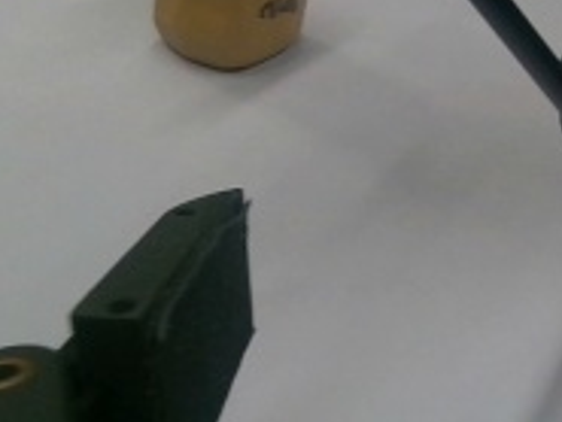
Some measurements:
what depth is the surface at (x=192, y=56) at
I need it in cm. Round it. 36cm
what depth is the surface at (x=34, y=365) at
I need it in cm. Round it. 8cm
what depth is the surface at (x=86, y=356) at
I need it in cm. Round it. 7cm
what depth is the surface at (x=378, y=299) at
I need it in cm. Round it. 24cm
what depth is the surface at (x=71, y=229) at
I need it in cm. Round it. 27cm
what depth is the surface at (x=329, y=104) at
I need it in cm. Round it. 34cm
